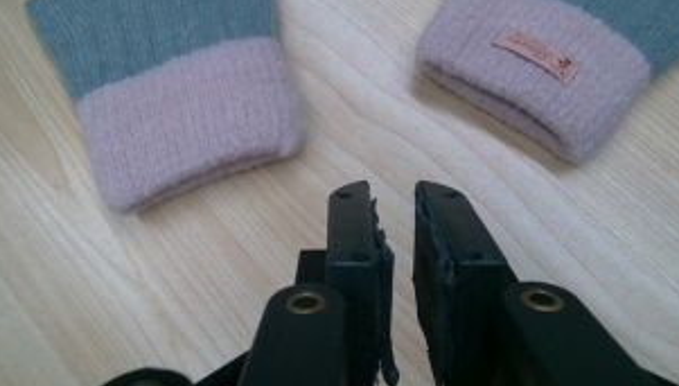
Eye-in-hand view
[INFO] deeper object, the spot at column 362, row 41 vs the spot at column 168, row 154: spot at column 362, row 41
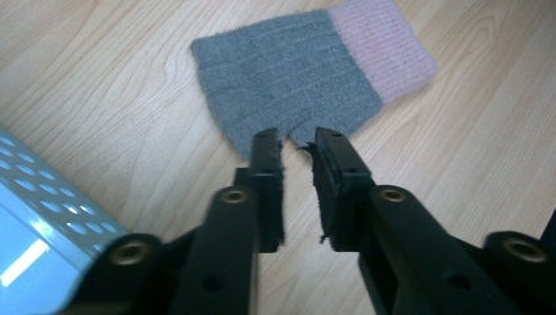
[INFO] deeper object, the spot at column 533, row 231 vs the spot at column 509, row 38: spot at column 509, row 38
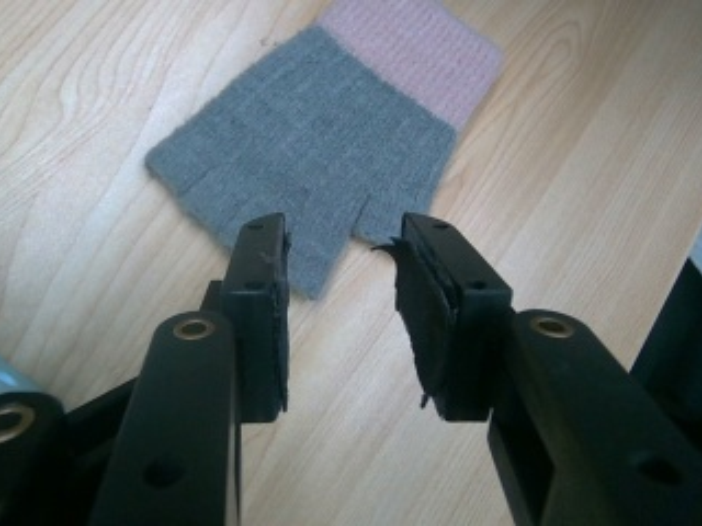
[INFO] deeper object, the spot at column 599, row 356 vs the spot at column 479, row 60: spot at column 479, row 60
